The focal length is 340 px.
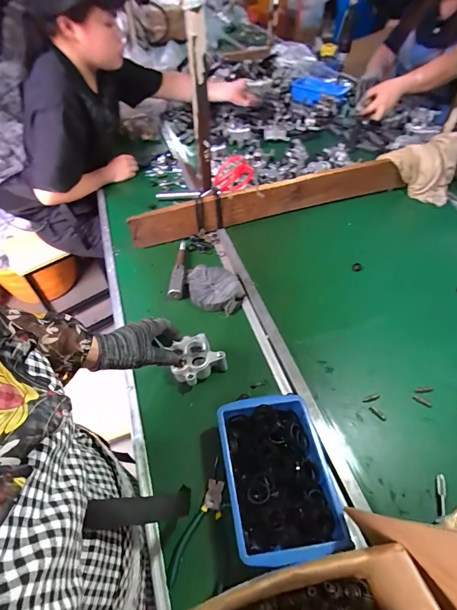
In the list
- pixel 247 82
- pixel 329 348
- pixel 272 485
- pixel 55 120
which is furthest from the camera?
pixel 247 82

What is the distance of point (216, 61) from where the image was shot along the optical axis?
1.63 m

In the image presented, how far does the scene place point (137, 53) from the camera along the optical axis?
5.216 feet

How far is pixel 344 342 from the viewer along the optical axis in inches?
26.55

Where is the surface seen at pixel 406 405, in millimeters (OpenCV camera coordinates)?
(291, 166, 568)

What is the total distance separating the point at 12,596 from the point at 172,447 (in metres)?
0.41

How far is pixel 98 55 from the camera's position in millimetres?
899

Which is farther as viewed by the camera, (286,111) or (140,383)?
(286,111)

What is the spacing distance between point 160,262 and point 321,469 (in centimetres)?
53.9

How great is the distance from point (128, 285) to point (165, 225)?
0.558ft

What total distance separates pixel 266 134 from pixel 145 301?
0.80m

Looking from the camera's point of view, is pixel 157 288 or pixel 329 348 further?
pixel 157 288

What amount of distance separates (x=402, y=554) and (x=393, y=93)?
4.463ft

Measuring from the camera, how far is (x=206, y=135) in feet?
2.37

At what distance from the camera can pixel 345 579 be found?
15.14 inches

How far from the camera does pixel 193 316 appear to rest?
71.5 centimetres

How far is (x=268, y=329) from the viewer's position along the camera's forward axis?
0.68m

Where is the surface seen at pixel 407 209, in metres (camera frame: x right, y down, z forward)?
(0.472, -0.252, 0.937)

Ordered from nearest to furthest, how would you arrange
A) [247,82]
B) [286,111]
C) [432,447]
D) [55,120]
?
[432,447]
[55,120]
[247,82]
[286,111]

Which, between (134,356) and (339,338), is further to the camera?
(339,338)

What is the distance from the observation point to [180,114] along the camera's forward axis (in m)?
1.36

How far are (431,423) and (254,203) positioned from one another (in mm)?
582

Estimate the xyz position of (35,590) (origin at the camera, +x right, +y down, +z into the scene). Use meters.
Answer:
(-0.096, 0.142, 0.157)
